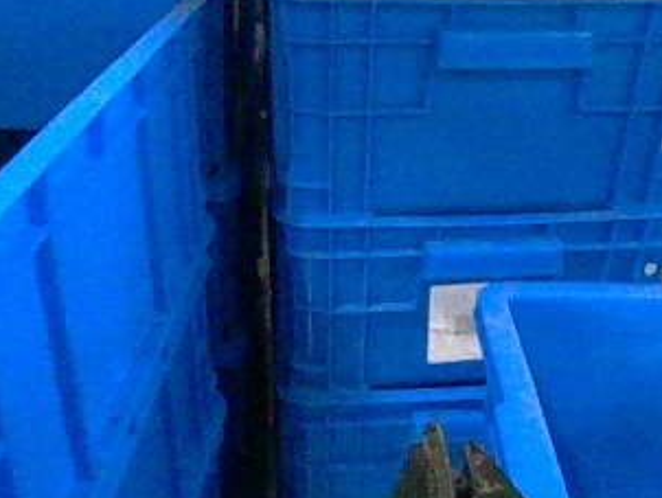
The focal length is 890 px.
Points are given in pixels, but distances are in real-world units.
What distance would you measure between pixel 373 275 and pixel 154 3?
0.24m

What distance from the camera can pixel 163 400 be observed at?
1.758 ft

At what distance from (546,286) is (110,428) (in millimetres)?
257

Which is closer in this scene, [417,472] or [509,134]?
[417,472]

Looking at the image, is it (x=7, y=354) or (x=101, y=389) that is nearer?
(x=7, y=354)

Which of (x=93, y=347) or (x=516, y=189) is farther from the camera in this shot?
(x=516, y=189)

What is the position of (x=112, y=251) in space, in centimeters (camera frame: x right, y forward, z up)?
(-10.2, 42.5, -0.1)

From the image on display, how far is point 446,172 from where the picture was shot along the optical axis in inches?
24.86

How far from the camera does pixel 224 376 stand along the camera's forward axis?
73.7 cm

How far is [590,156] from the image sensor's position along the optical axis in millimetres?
638

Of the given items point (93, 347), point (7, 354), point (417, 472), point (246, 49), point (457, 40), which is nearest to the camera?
point (417, 472)

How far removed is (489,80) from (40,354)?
375 millimetres

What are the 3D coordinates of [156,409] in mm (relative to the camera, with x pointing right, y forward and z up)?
(-101, 518, -93)

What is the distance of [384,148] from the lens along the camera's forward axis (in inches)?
24.41

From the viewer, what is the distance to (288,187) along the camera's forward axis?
0.63 meters

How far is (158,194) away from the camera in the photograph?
0.50m

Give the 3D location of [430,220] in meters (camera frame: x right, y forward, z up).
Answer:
(0.072, 0.641, 0.020)

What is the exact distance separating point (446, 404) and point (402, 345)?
70 millimetres

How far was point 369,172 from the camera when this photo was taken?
24.65 inches

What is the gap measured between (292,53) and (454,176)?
0.474 feet

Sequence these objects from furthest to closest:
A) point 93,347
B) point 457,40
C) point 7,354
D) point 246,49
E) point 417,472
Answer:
point 246,49 → point 457,40 → point 93,347 → point 7,354 → point 417,472

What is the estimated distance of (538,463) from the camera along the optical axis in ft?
1.24

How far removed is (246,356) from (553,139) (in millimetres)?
321
